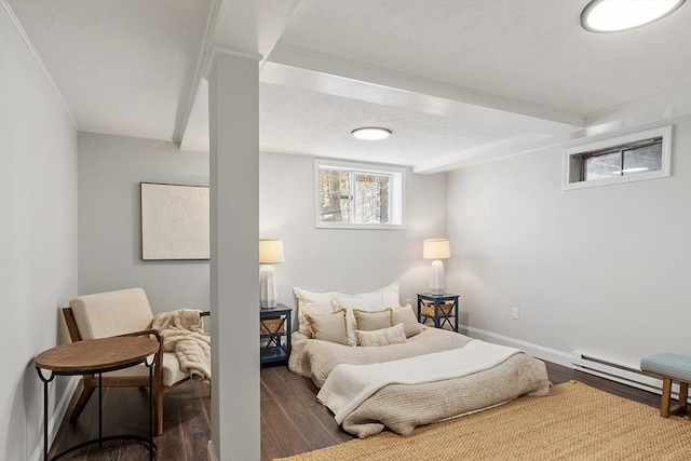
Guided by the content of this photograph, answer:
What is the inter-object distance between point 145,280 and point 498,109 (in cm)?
357

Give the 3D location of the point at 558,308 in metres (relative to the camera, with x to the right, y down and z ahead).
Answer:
(2.27, 0.83, 4.27)

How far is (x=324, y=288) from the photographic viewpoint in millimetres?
5008

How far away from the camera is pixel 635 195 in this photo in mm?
3621

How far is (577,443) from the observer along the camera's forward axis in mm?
2533

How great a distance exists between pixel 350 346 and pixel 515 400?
1.76 meters

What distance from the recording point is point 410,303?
219 inches

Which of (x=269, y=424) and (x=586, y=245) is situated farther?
(x=586, y=245)

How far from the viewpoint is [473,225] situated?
539cm

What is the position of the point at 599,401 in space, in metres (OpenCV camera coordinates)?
(2.03, 1.36, 3.21)

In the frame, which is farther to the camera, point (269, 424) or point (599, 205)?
point (599, 205)

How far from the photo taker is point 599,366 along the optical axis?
3844mm

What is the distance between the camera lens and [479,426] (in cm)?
277

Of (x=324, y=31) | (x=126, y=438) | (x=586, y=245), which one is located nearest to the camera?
(x=324, y=31)

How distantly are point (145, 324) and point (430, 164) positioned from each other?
377cm

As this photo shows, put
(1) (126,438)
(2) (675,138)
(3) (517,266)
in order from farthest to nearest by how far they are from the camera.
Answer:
(3) (517,266)
(2) (675,138)
(1) (126,438)

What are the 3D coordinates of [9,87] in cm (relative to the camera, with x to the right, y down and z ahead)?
(-157, -66, 187)

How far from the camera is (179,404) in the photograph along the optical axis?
3.18m

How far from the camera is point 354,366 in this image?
3305 mm

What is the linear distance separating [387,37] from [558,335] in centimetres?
365

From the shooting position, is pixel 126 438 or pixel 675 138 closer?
pixel 126 438

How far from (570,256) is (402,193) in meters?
2.21

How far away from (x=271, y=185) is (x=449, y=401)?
9.88 ft
